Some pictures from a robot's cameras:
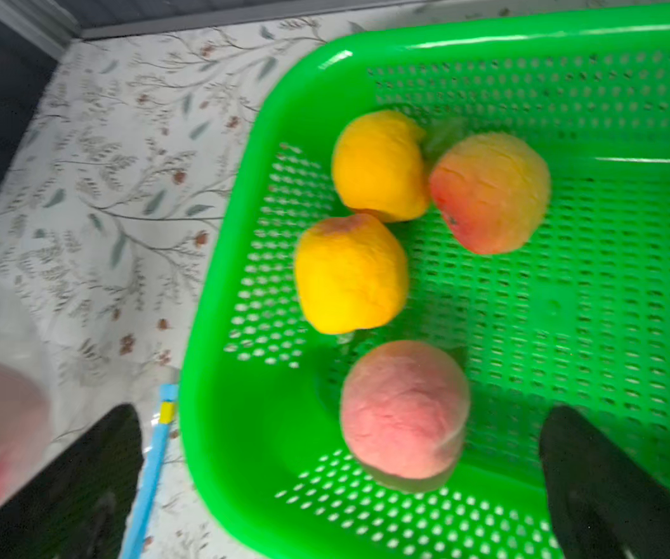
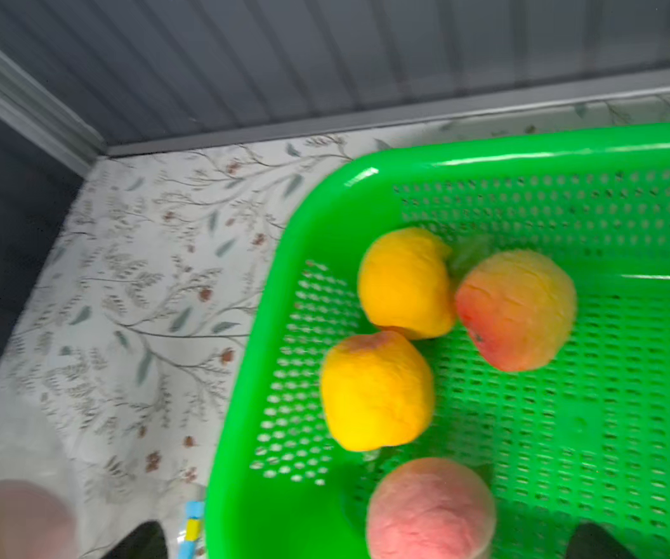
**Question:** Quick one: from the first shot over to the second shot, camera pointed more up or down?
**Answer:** up

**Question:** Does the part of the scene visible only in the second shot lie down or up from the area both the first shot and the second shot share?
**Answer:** up

